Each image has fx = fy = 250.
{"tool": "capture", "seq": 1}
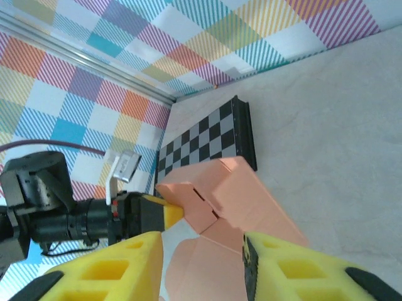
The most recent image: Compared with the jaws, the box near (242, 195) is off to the right.
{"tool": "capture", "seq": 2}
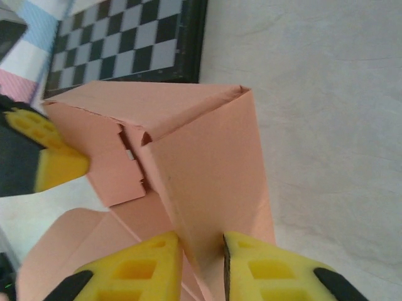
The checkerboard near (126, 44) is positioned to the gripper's left.
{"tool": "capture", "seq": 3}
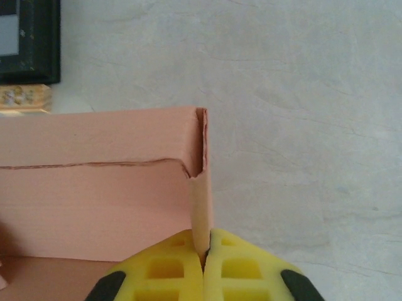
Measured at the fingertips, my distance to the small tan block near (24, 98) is 27.7 centimeters.
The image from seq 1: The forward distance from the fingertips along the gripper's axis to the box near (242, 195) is 10.3 centimeters.
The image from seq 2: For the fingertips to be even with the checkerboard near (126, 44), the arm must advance 35.9 centimeters.
